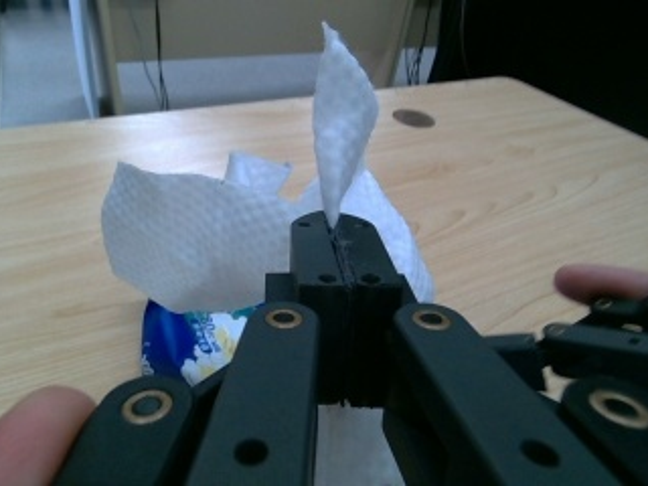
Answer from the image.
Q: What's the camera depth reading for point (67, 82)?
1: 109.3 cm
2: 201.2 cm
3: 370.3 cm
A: 2
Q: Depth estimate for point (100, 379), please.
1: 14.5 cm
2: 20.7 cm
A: 2
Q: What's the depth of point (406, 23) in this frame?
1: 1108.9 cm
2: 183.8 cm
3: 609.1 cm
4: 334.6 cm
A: 2
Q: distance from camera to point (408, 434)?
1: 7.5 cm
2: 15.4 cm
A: 1
